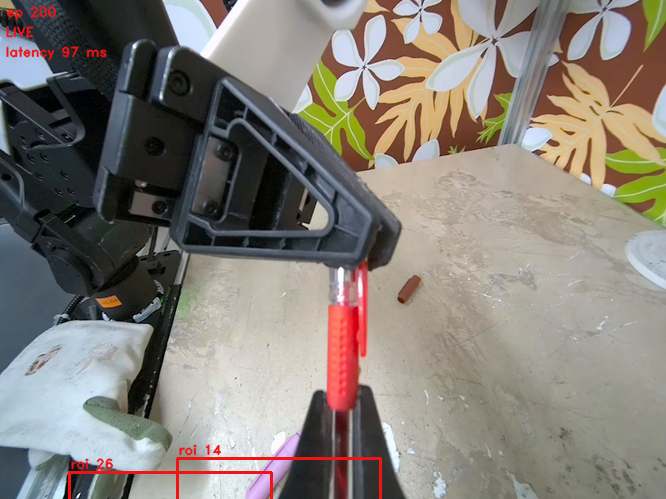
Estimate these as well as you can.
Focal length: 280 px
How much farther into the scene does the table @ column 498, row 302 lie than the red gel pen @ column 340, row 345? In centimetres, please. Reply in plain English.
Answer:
25.6 centimetres.
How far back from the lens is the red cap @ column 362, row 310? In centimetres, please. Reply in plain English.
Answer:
Approximately 8.5 centimetres.
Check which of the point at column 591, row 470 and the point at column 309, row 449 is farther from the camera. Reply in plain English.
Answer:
Farther: the point at column 591, row 470
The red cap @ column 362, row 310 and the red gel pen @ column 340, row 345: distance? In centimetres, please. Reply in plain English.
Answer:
That's roughly 1.1 centimetres.
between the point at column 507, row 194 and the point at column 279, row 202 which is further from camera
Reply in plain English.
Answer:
It would be the point at column 507, row 194.
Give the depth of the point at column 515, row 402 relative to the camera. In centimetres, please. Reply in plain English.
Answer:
About 25.8 centimetres.
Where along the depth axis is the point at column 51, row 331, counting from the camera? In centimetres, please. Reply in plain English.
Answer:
Approximately 32.5 centimetres.
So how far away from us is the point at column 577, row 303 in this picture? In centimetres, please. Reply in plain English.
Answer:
32.8 centimetres from the camera.
